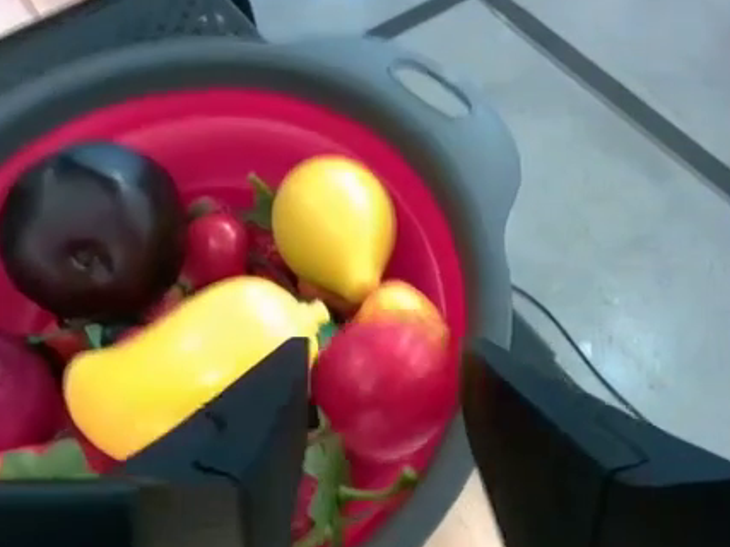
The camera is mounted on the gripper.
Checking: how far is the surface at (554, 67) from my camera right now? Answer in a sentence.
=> It's 1.63 m away.
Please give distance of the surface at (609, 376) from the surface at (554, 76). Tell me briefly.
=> Around 0.88 m.
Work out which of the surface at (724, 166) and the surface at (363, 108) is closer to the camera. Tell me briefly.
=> The surface at (363, 108), by the look of it.
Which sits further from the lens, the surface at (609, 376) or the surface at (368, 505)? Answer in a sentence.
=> That's the surface at (609, 376).
